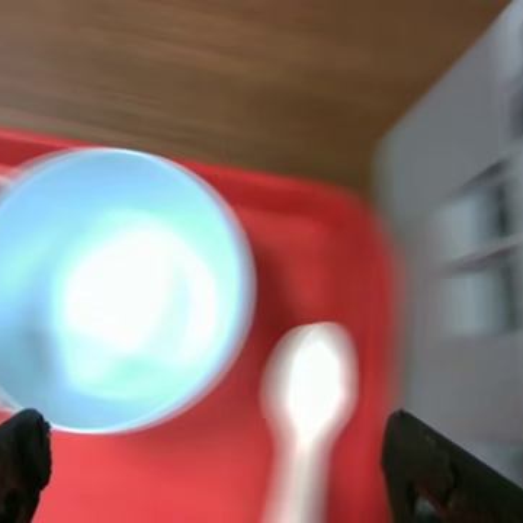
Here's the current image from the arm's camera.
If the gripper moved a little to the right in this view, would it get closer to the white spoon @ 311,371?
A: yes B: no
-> A
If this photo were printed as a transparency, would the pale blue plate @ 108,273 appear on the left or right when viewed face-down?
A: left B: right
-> B
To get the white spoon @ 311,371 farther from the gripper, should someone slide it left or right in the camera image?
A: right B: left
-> A
